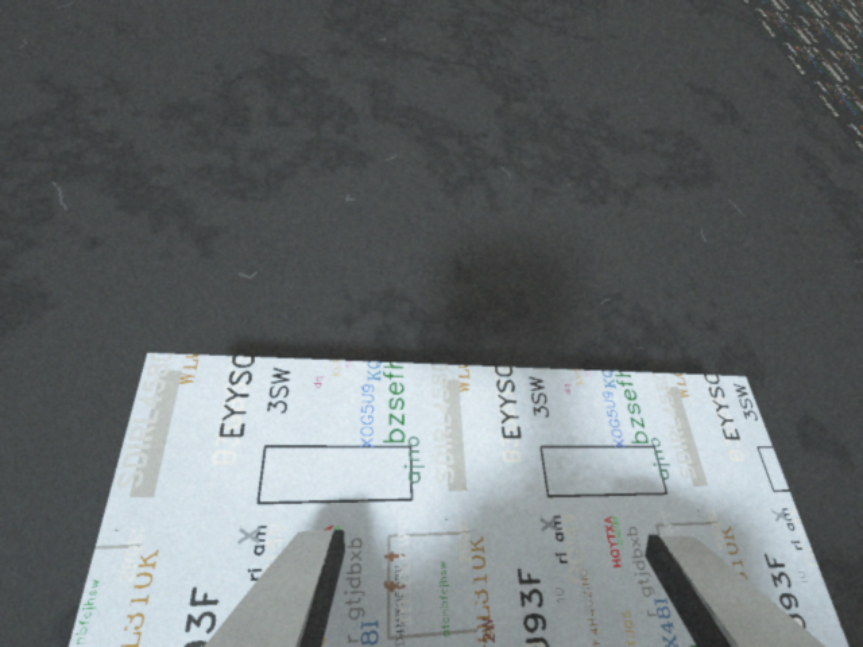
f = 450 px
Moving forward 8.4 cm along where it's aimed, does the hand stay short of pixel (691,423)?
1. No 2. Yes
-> 1
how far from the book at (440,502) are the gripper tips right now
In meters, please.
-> 0.021 m
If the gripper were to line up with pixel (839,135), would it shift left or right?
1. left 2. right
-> 2
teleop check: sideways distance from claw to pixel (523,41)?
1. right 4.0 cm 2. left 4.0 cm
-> 1
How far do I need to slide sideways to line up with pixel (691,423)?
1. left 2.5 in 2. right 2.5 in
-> 2
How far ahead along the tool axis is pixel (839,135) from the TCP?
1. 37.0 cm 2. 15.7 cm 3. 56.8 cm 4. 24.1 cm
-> 4
